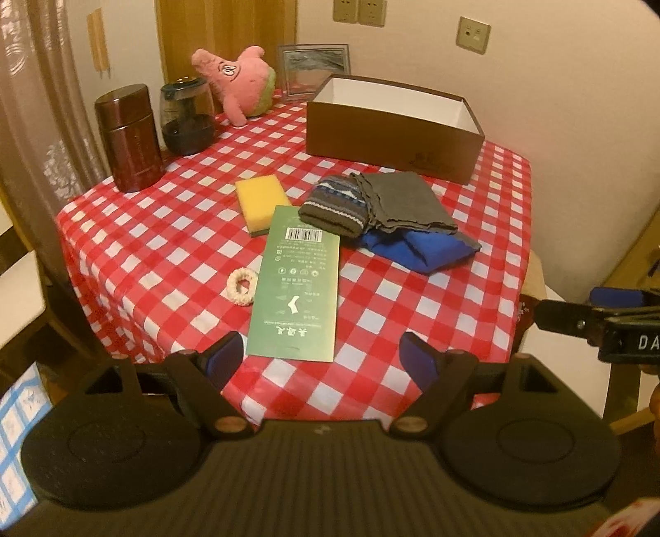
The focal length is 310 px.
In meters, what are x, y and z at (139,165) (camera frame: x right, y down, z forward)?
(-0.338, -0.180, 0.478)

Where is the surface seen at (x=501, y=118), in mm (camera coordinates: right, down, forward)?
(492, -392, 668)

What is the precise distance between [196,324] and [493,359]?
1.154 ft

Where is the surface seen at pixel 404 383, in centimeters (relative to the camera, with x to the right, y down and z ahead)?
(8.7, 12.7, 29.7)

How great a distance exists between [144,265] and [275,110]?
57.2 cm

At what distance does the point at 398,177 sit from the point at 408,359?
43.6 cm

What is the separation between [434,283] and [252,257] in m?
0.249

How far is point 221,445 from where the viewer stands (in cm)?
5.2

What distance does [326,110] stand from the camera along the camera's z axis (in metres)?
0.514

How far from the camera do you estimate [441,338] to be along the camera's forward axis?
33.4cm

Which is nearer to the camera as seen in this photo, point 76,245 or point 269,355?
point 269,355

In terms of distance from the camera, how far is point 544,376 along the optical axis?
69mm

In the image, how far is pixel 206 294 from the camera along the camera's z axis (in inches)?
14.22

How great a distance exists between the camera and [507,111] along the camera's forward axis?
0.642 meters

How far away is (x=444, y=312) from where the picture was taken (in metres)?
0.360

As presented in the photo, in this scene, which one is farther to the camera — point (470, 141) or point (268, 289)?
point (470, 141)

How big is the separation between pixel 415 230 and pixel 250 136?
0.454 metres

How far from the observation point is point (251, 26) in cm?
65.1

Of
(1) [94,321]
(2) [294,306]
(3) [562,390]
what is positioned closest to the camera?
(3) [562,390]

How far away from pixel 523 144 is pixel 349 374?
2.567 ft

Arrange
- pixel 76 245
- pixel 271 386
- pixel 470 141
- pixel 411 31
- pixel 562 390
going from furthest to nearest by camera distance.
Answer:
1. pixel 411 31
2. pixel 470 141
3. pixel 76 245
4. pixel 271 386
5. pixel 562 390

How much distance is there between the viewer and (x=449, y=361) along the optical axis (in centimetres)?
9.5

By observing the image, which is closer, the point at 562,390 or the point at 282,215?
the point at 562,390
